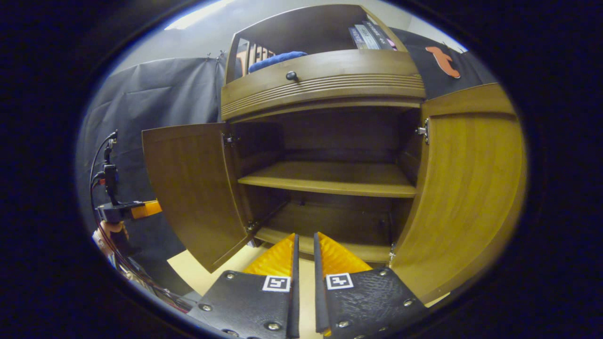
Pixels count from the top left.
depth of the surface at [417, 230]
Roughly 217 mm.
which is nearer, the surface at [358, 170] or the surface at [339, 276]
The surface at [339, 276].
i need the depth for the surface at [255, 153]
Roughly 454 mm.
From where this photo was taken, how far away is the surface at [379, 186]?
Roughly 307 mm.
